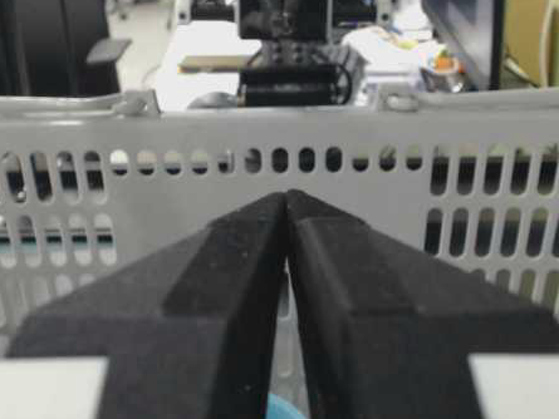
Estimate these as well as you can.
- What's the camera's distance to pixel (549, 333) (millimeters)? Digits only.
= 82
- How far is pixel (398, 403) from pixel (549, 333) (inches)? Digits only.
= 0.7
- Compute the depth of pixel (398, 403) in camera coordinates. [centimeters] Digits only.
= 7.8
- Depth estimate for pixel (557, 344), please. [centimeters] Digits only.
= 8.1
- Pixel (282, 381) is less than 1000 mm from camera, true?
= Yes
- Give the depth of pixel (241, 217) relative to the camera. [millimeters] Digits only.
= 134
